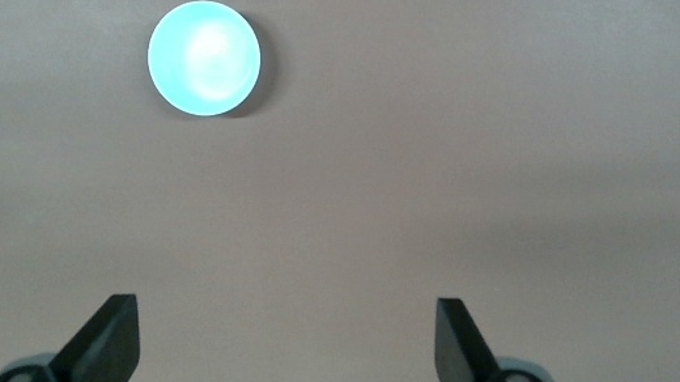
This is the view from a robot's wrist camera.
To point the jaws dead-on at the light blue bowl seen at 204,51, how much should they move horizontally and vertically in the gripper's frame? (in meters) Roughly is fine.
0.12 meters left, 0.09 meters up
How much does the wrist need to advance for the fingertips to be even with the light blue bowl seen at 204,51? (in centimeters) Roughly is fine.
41 centimeters
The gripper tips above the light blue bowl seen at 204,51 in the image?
no
